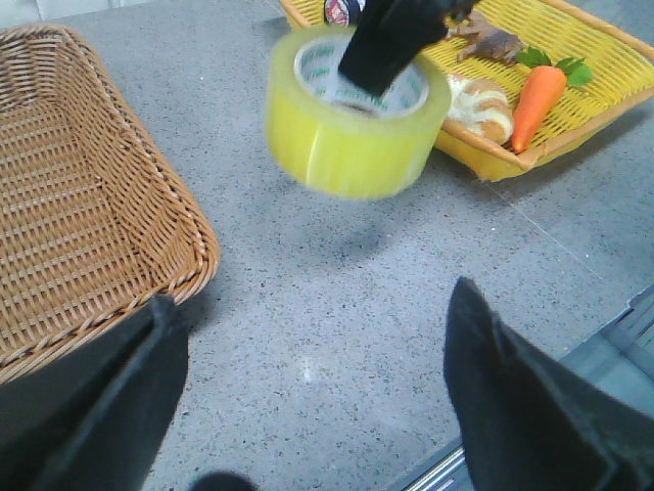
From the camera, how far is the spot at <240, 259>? 38.4 centimeters
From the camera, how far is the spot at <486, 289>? 38.4 centimeters
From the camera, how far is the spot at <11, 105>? 46.2 centimeters
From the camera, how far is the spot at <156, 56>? 57.5 centimeters
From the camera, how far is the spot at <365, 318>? 35.8 centimeters
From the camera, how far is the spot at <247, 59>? 58.4 centimeters
